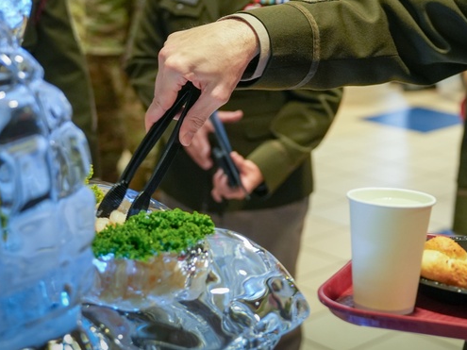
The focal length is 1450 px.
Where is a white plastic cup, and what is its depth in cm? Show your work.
Pixel: (388, 246)
Opposite edges: (383, 311), (391, 189)
Size in pixels = √((391 − 383)² + (311 − 189)²) = 122 px
Actual size ≈ 12.9 cm
Distance = focal length × actual size ÷ size in pixels = 1450 × 12.9 ÷ 122 = 153.3 cm
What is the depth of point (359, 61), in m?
1.859
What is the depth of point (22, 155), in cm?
126.9
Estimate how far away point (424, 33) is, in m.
1.924
